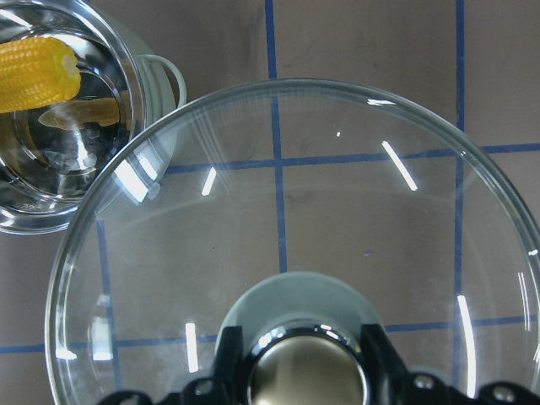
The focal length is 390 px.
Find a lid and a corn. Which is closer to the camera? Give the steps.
Lid: pixel (334, 185), depth ≈ 50.0 cm
Corn: pixel (40, 75), depth ≈ 33.1 cm
Depths: 33.1 < 50.0
Closer to the camera: corn
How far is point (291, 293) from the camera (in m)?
0.157
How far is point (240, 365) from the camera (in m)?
0.138
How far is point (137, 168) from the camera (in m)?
0.214
